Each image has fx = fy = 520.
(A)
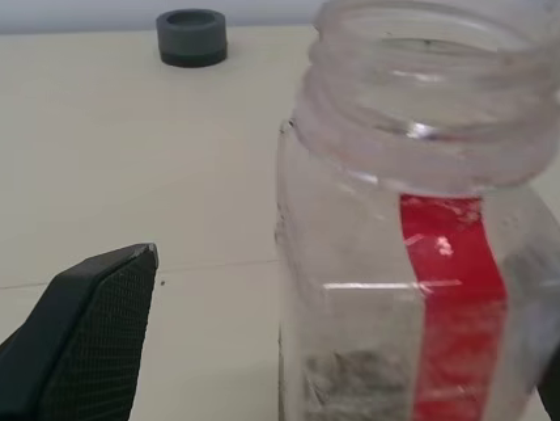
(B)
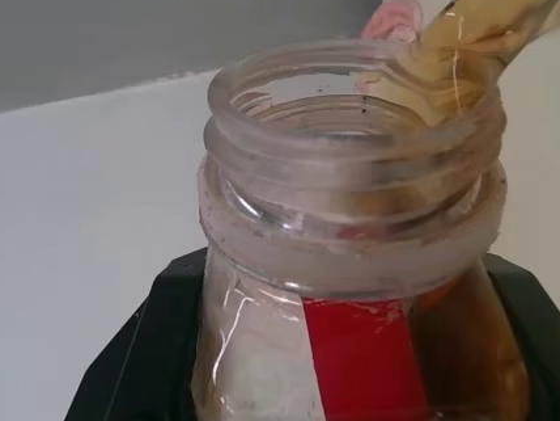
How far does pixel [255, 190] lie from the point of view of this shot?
6.4 centimetres
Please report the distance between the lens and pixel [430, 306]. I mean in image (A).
7.4 centimetres
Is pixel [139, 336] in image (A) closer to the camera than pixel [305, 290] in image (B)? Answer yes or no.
no
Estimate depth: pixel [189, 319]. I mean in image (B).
7.1 centimetres
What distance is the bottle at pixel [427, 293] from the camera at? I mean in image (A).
7.4 centimetres
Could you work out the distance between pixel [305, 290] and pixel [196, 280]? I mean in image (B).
2.0 centimetres
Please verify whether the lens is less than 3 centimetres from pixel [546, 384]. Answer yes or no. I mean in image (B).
no
